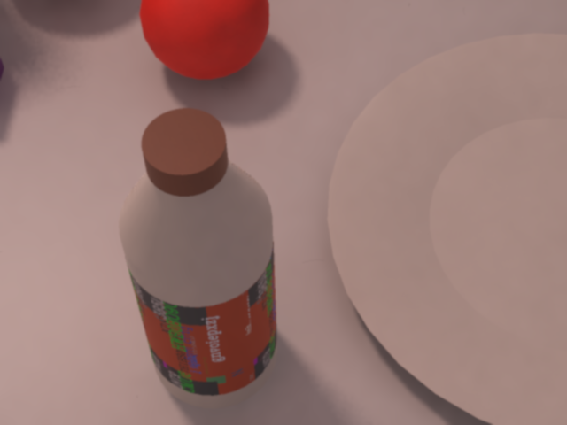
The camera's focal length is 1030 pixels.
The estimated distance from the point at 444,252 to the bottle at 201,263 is 18.1 centimetres.
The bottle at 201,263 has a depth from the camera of 38.3 centimetres.
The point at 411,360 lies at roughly 47.9 centimetres from the camera.
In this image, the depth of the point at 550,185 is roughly 54.8 centimetres.
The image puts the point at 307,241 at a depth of 53.5 centimetres.
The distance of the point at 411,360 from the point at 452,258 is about 6.8 centimetres.
